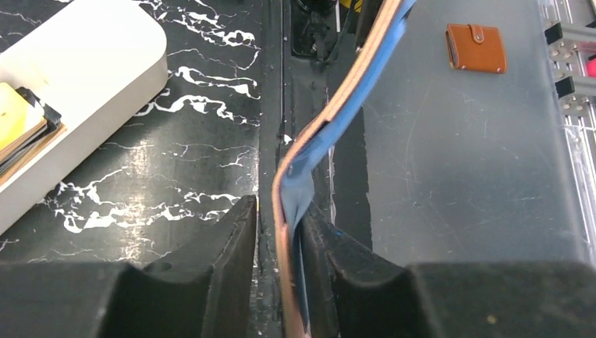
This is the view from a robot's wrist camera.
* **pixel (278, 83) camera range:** 19 in
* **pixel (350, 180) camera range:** 18 in
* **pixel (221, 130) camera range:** 17 in
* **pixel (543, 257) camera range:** 21 in
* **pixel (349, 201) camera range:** 18 in
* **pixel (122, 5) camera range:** 14 in
